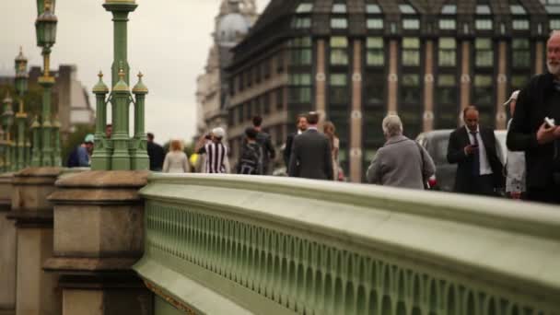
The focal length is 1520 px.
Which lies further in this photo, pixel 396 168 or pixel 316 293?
pixel 396 168

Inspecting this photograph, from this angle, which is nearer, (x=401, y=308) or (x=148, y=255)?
(x=401, y=308)

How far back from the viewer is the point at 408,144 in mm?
13516

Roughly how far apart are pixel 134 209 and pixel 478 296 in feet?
26.7

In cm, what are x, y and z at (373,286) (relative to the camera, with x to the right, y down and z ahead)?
(29, 41, 478)

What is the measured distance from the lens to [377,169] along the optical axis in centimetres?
1349

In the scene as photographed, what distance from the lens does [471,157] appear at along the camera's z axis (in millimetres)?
15867

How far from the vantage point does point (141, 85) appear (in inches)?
529

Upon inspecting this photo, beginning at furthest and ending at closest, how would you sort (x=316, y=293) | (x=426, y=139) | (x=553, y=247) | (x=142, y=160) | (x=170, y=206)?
(x=426, y=139) → (x=142, y=160) → (x=170, y=206) → (x=316, y=293) → (x=553, y=247)

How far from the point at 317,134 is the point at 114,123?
228 inches

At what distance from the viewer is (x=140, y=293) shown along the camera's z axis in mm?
11656

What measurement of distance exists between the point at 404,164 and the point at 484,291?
32.0ft

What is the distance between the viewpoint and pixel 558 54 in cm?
776

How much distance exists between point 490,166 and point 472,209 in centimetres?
1221

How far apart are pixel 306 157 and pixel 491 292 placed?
592 inches

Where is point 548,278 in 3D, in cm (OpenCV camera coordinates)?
(57, 26, 324)

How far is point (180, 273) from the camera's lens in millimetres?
9562

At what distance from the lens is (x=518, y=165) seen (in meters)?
11.8

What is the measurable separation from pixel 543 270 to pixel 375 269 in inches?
57.4

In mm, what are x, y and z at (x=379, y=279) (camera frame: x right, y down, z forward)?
(304, 374, 4668)

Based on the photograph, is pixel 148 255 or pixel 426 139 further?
pixel 426 139

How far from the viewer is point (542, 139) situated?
7.80m

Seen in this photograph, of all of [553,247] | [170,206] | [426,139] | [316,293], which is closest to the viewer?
[553,247]
